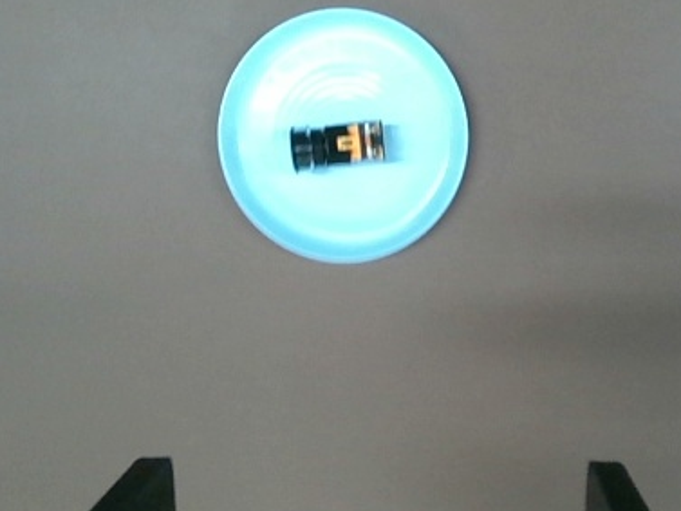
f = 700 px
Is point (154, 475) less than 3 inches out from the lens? No.
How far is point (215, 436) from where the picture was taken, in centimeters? Close to 59.1 centimeters.
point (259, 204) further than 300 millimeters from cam Yes.
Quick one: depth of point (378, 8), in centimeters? Looks like 51.2 centimeters.
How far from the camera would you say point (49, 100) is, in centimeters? Its depth is about 56.1 centimeters.
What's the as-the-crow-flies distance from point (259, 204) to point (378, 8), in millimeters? Best guess: 172 millimeters.
